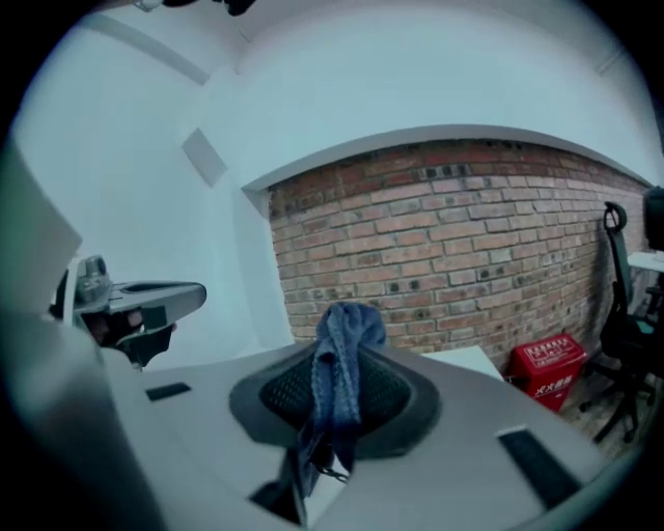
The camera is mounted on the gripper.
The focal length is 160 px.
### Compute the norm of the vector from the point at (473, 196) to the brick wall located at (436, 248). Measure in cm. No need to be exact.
26

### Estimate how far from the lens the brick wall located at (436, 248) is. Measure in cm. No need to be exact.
52

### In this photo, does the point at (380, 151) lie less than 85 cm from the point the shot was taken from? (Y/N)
Y

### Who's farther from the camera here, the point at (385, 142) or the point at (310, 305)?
point at (310, 305)

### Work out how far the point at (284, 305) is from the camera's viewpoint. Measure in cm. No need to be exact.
73

